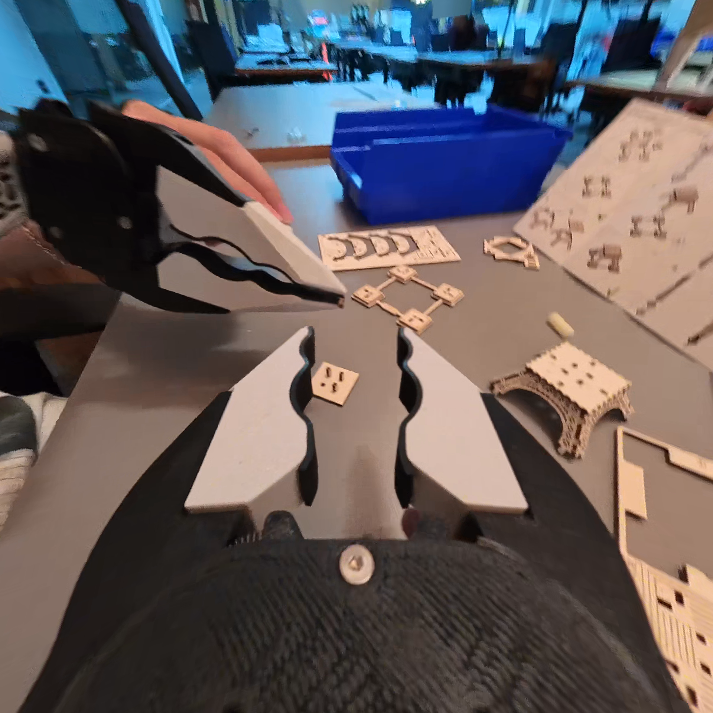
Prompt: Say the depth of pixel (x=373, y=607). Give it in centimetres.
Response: 4.5 cm.

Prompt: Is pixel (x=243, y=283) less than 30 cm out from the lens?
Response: Yes.

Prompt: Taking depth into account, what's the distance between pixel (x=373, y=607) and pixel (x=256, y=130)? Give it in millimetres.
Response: 959 mm.

